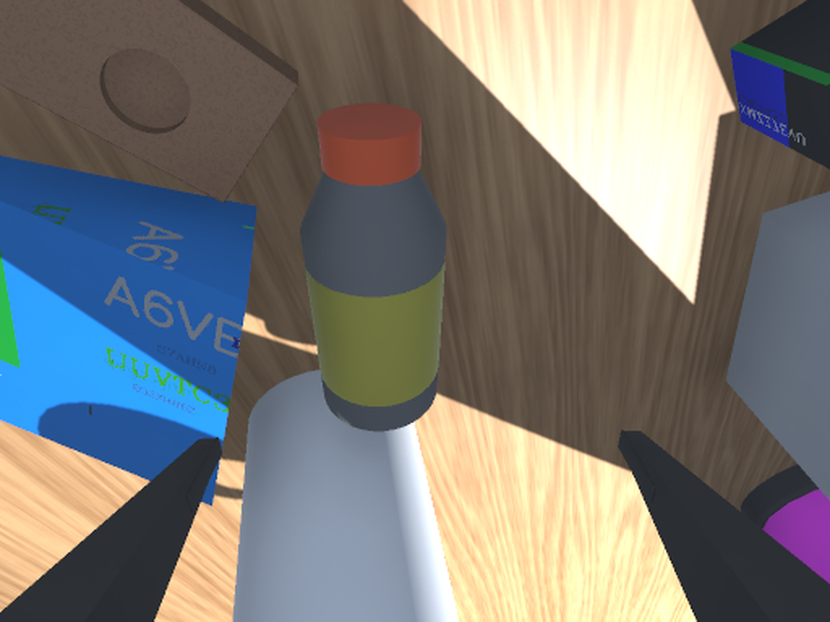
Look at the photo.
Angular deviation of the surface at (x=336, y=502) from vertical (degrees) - 0°
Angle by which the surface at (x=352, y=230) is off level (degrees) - 35°
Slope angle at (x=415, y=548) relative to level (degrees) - 90°
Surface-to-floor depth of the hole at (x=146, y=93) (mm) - 4 mm
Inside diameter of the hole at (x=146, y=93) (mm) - 22 mm
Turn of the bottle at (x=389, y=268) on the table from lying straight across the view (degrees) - 89°
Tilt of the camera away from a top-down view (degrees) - 41°
